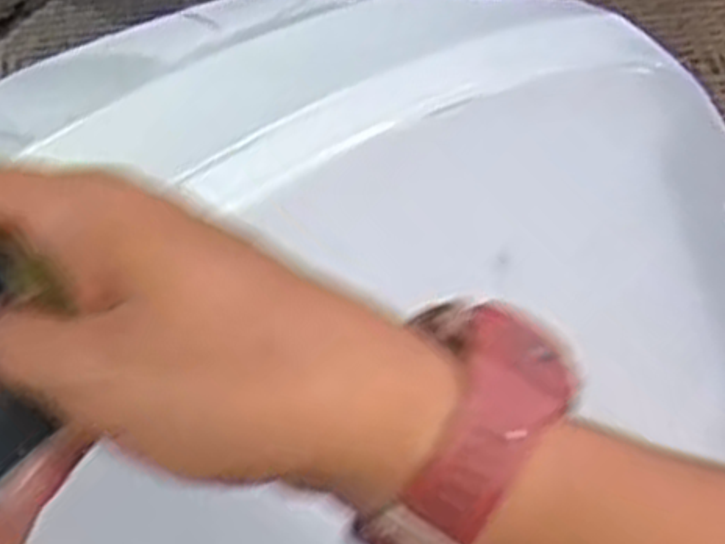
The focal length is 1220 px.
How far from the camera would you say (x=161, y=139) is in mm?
704

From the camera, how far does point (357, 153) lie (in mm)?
652

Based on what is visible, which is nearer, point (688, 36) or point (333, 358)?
point (333, 358)

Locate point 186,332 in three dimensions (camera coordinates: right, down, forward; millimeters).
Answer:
(-42, 14, 291)

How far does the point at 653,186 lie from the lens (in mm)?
741

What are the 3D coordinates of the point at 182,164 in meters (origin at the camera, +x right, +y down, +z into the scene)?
(-0.105, -0.062, 0.708)

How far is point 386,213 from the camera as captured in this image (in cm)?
65.7

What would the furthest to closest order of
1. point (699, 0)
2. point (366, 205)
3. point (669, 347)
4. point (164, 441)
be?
1. point (699, 0)
2. point (669, 347)
3. point (366, 205)
4. point (164, 441)

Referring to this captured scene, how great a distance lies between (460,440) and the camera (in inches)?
11.63

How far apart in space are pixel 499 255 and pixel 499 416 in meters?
0.373

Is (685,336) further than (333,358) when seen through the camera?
Yes

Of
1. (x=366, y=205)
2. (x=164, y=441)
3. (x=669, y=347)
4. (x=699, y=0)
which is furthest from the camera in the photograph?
(x=699, y=0)

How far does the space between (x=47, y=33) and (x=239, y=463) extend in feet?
3.413

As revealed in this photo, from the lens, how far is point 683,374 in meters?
0.737

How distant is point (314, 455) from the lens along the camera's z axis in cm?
29.5

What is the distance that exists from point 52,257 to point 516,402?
12.4 cm

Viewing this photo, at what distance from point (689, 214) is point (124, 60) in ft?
1.196

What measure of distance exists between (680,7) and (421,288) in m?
0.703

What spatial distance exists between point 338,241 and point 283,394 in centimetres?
36.9

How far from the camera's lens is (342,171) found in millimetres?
651

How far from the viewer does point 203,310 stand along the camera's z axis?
29.5 centimetres

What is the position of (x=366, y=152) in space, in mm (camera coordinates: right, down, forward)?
(2, -64, 653)

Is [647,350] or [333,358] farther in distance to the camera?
[647,350]
